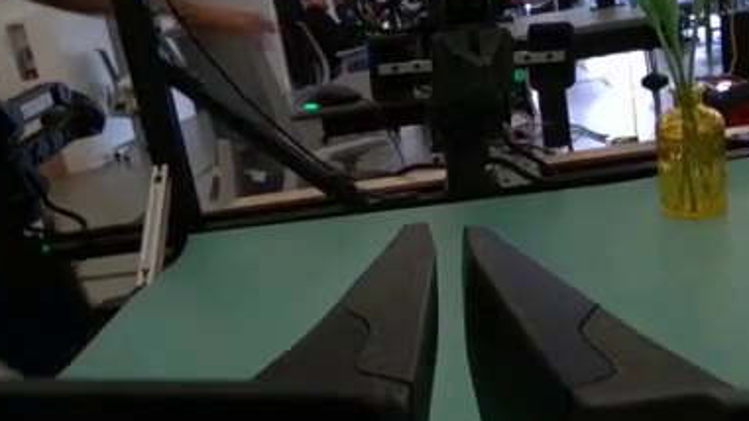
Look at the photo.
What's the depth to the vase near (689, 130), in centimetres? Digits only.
60.9

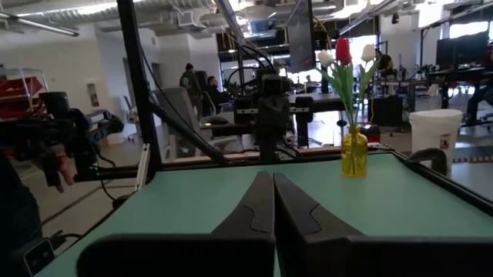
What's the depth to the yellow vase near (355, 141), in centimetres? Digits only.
61.9

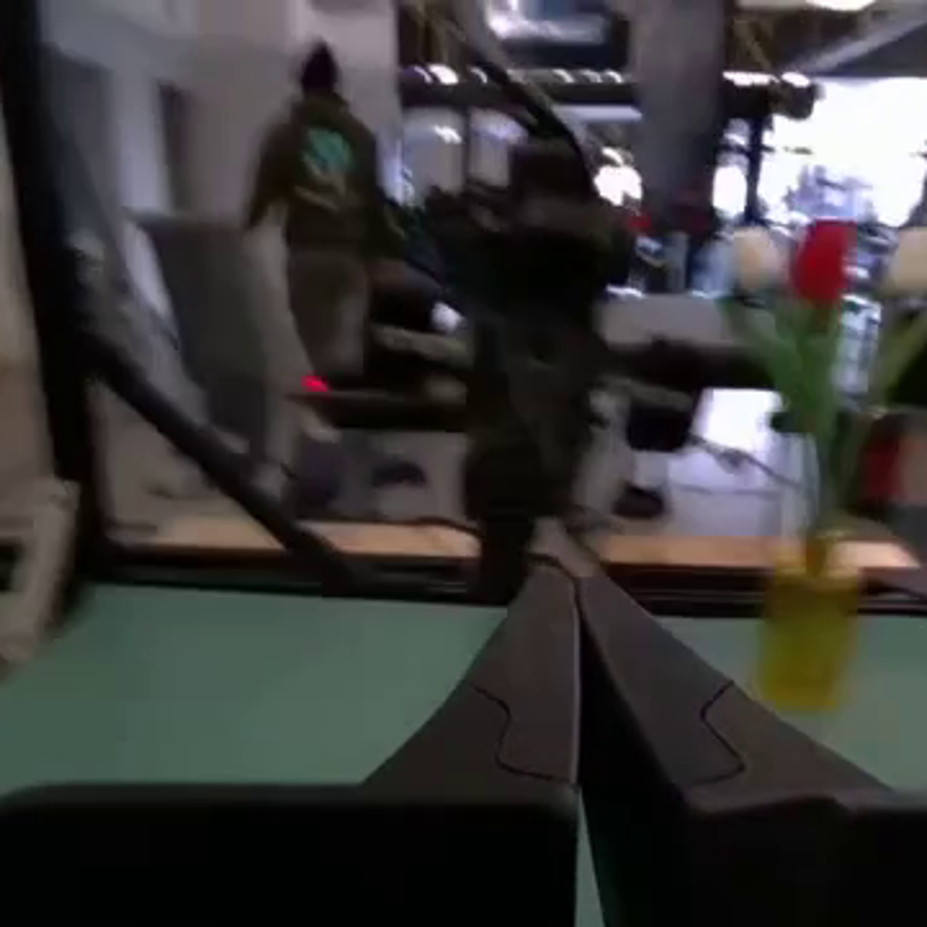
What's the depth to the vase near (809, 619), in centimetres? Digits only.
57.2

